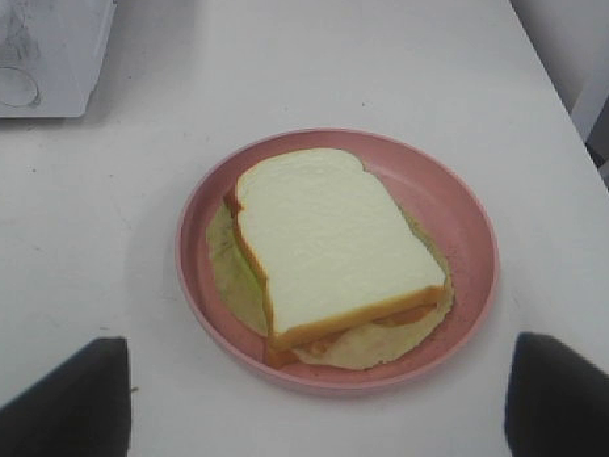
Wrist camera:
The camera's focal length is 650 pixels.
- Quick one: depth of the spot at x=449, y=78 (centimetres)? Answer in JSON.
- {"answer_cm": 59.0}
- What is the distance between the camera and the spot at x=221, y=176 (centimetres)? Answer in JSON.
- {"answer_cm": 45.7}
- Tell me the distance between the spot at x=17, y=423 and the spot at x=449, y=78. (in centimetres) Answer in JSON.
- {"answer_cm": 55.5}
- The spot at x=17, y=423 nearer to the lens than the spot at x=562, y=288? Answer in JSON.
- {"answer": true}
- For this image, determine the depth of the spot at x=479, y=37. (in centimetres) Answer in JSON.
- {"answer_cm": 63.5}
